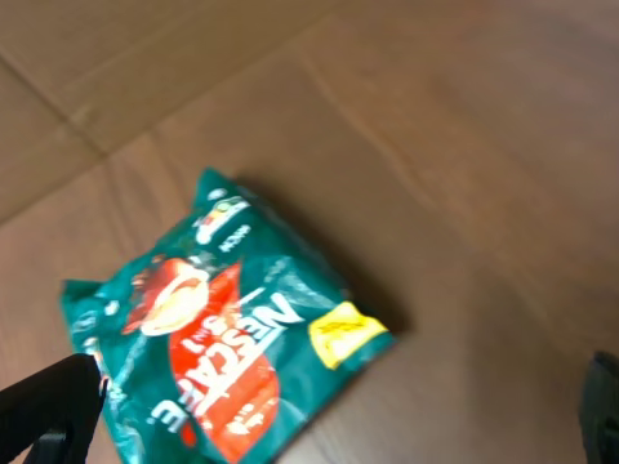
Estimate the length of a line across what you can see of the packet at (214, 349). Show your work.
Physical size ≈ 18.2 cm
Edges: (136, 259), (290, 436)
Size in pixels = sqrt((290 - 136)^2 + (436 - 259)^2) = 235 px
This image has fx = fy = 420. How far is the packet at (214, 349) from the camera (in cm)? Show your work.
Distance from the camera = focal length * physical size / size in pixels = 420 * 18.2 / 235 = 32.5 cm
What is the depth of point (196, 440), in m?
0.29
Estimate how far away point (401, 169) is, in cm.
39.1
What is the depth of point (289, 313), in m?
0.28
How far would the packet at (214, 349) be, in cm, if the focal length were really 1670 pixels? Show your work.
Distance from the camera = focal length * physical size / size in pixels = 1670 * 18.2 / 235 = 129.3 cm
